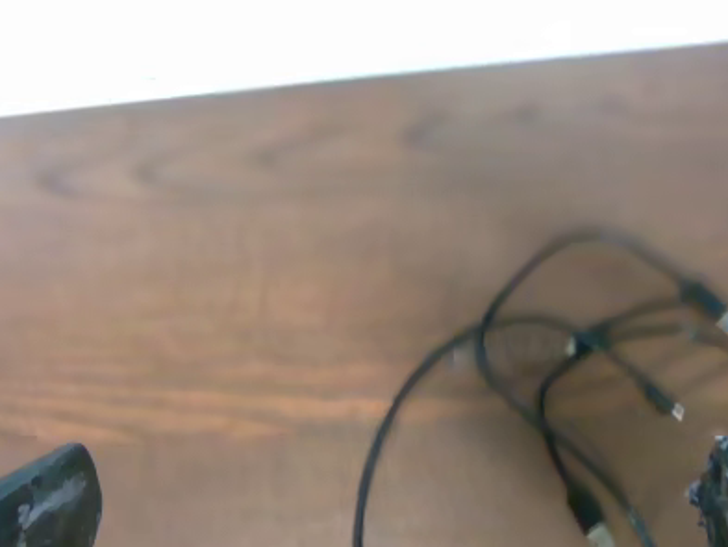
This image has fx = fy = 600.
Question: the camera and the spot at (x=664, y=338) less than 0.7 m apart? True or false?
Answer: true

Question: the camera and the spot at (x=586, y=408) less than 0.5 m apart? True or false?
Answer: true

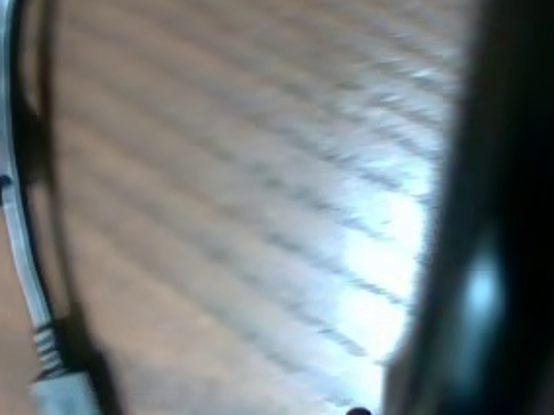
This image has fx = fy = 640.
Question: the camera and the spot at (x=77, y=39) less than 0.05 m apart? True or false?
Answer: false

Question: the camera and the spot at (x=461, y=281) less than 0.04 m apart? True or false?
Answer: false

